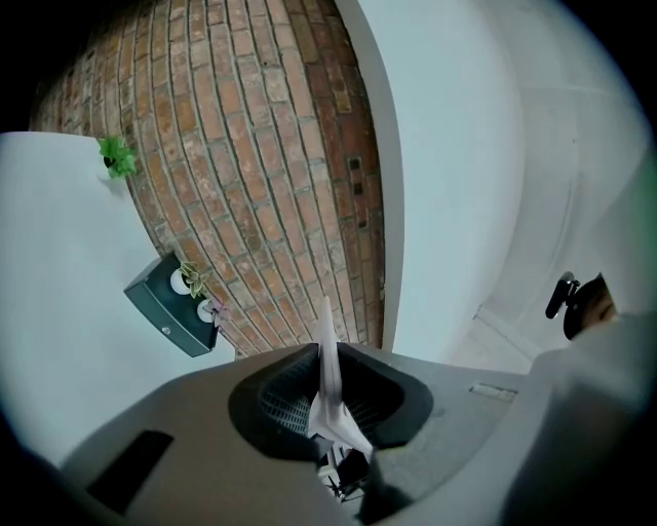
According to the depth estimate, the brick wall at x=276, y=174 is 37.5cm from the camera.
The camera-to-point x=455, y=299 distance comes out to 71.4cm.
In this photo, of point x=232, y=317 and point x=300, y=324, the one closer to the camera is point x=232, y=317.
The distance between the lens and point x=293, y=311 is 59.5cm.
